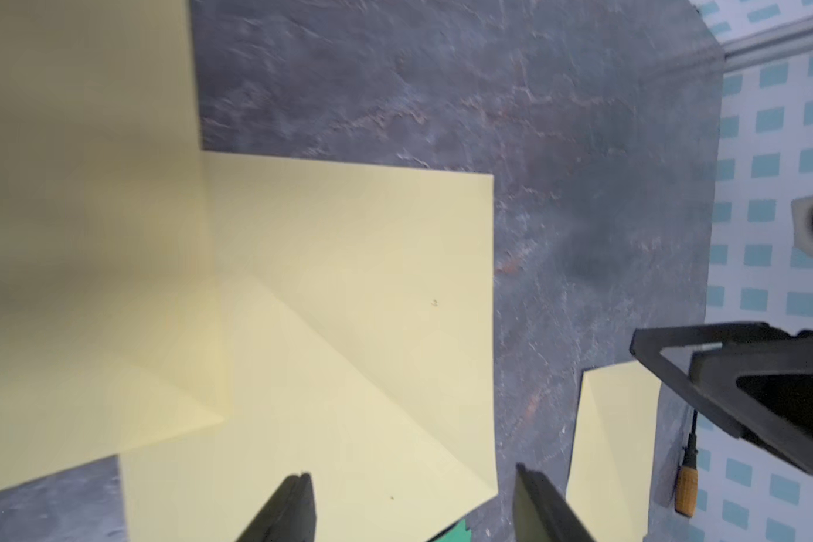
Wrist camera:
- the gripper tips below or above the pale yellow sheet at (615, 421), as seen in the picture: below
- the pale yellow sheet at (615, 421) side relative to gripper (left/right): right
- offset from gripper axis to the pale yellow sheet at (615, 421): 20 centimeters to the right, 20 centimeters down
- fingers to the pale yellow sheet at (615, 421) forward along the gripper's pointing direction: 21 centimeters
